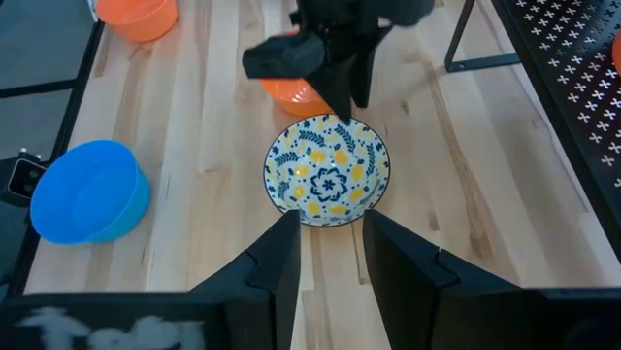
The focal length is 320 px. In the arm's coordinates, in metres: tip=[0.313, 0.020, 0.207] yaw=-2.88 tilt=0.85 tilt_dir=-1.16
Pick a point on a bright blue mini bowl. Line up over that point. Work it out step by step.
Bright blue mini bowl: at (89, 203)
Where the gripper would land: (359, 296)
Error right in the picture ≈ -0.309 m
Error up in the picture ≈ 0.104 m
Picture right, in the arm's axes = (cos(yaw), sin(yaw)) = (cos(-2.88), sin(-2.88)) = (-0.966, -0.259)
Picture up, in the arm's axes = (-sin(yaw), cos(yaw)) = (0.259, -0.966)
Move = error right × picture right + error up × picture up = -0.309 × (-0.966, -0.259) + 0.104 × (0.259, -0.966) = (0.325, -0.020) m
New position = tip + move = (0.313, 0.020) + (0.325, -0.020) = (0.638, 0.000) m
Length of the move = √(0.325² + (-0.020)²) = 0.326 m
Lined up before moving (within 0.02 m)? 0.326 ≥ 0.02, so no
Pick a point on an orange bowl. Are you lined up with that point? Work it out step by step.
Orange bowl: at (298, 102)
Where the gripper would land: (359, 296)
Error right in the picture ≈ -0.051 m
Error up in the picture ≈ 0.199 m
Picture right, in the arm's axes = (cos(yaw), sin(yaw)) = (cos(-2.88), sin(-2.88)) = (-0.966, -0.259)
Picture up, in the arm's axes = (-sin(yaw), cos(yaw)) = (0.259, -0.966)
Move = error right × picture right + error up × picture up = -0.051 × (-0.966, -0.259) + 0.199 × (0.259, -0.966) = (0.101, -0.179) m
New position = tip + move = (0.313, 0.020) + (0.101, -0.179) = (0.414, -0.159) m
Length of the move = √(0.101² + (-0.179)²) = 0.206 m
Lined up (within 0.02 m)? 0.206 ≥ 0.02, so no
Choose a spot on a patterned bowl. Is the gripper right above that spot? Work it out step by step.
Patterned bowl: at (326, 170)
Where the gripper would land: (359, 296)
Error right in the picture ≈ -0.026 m
Error up in the picture ≈ 0.129 m
Picture right, in the arm's axes = (cos(yaw), sin(yaw)) = (cos(-2.88), sin(-2.88)) = (-0.966, -0.259)
Picture up, in the arm's axes = (-sin(yaw), cos(yaw)) = (0.259, -0.966)
Move = error right × picture right + error up × picture up = -0.026 × (-0.966, -0.259) + 0.129 × (0.259, -0.966) = (0.059, -0.118) m
New position = tip + move = (0.313, 0.020) + (0.059, -0.118) = (0.372, -0.098) m
Length of the move = √(0.059² + (-0.118)²) = 0.132 m
Lined up (within 0.02 m)? 0.132 ≥ 0.02, so no
